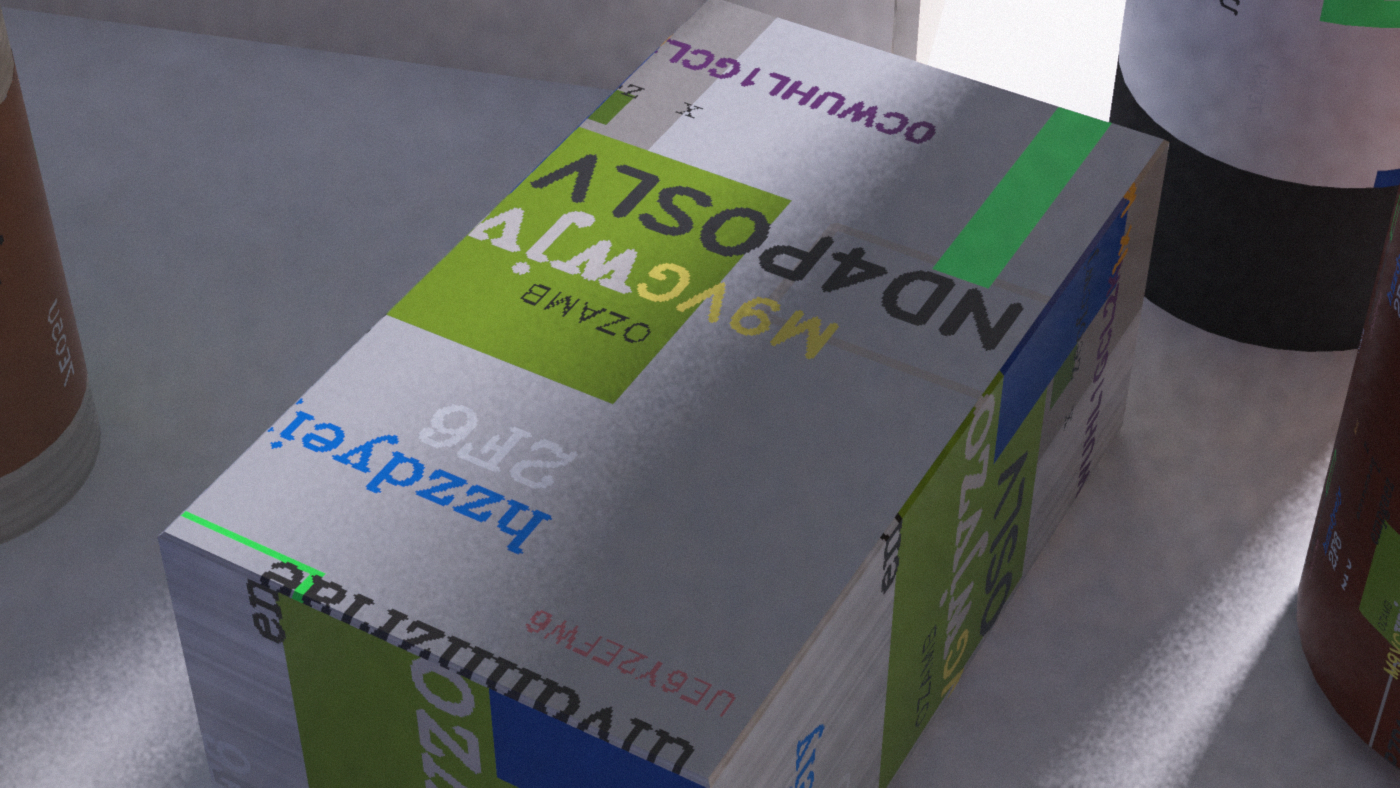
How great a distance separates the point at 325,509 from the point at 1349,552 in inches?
6.24

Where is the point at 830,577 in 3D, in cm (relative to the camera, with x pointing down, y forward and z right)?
(2.5, 32.4, 1.8)

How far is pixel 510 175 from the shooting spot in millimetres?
501

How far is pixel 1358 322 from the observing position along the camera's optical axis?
455mm

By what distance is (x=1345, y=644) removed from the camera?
0.378m

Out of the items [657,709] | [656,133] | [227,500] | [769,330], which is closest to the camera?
[657,709]

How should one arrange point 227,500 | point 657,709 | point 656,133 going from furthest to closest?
point 656,133, point 227,500, point 657,709

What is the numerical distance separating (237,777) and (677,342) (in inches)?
3.73

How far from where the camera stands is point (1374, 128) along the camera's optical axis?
1.388 ft

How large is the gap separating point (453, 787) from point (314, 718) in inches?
0.94

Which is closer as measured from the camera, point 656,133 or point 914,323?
point 914,323

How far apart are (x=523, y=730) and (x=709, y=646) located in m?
0.027

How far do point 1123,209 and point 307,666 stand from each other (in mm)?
152

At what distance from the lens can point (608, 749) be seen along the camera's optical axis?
1.001 feet

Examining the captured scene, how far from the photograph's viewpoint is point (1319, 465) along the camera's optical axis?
1.431 feet

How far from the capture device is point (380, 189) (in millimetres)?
497

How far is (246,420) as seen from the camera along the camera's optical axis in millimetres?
445

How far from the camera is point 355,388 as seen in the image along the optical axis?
1.156 ft

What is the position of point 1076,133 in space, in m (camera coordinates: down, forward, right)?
(-0.044, 0.399, 0.063)

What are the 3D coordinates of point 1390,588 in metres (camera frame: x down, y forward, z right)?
(0.030, 0.361, 0.105)

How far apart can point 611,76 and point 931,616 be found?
0.194m

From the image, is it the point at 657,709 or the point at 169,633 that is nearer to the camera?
the point at 657,709
